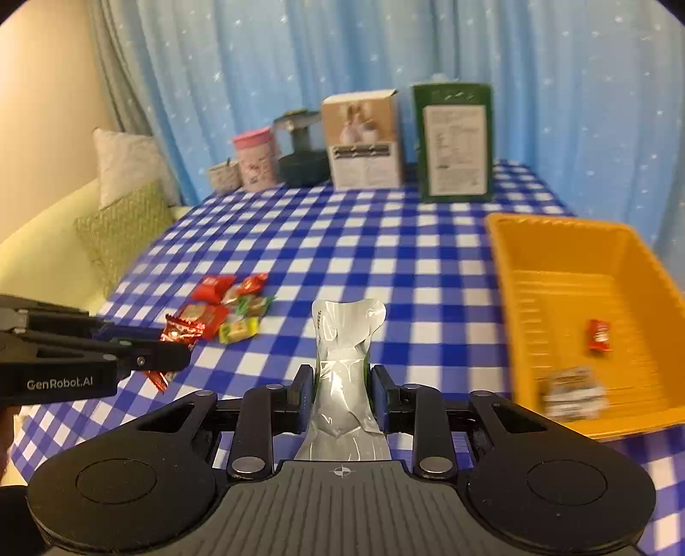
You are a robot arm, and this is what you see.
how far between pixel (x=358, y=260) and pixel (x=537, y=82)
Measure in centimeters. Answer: Around 64.2 cm, point to point.
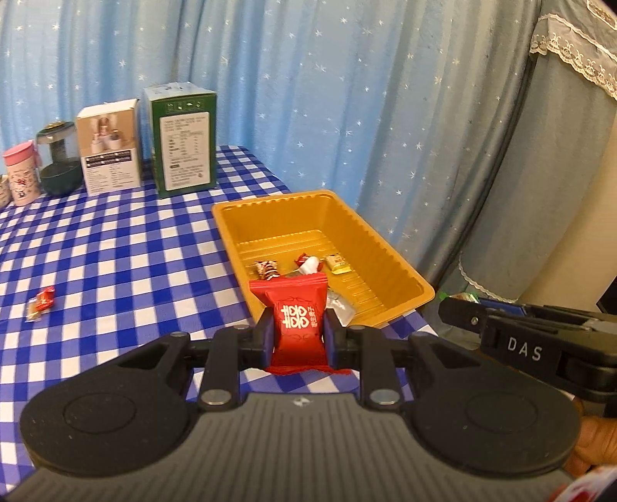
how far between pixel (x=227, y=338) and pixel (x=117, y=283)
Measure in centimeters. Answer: Around 34.8 cm, point to point.
